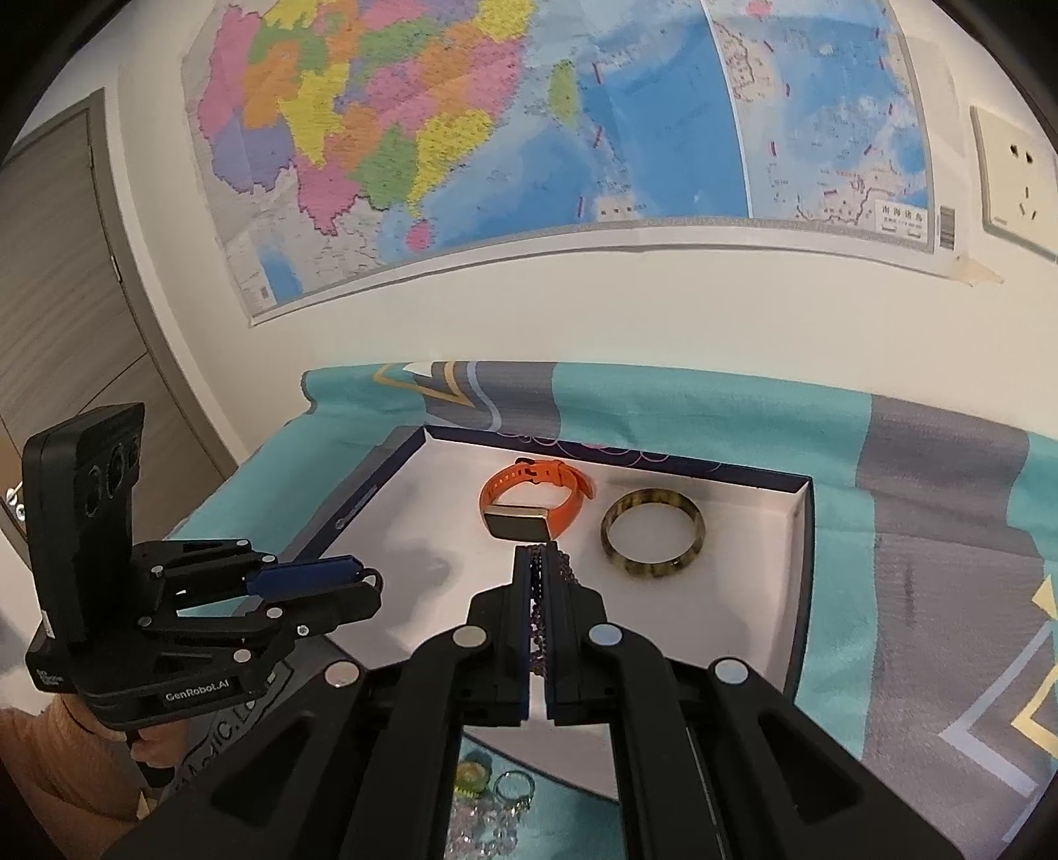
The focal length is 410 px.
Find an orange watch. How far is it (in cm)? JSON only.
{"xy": [523, 524], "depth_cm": 24.1}
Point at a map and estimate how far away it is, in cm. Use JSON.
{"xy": [365, 138], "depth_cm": 26.9}
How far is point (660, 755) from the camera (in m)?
0.046
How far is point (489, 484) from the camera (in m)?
0.277
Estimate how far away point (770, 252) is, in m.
0.203
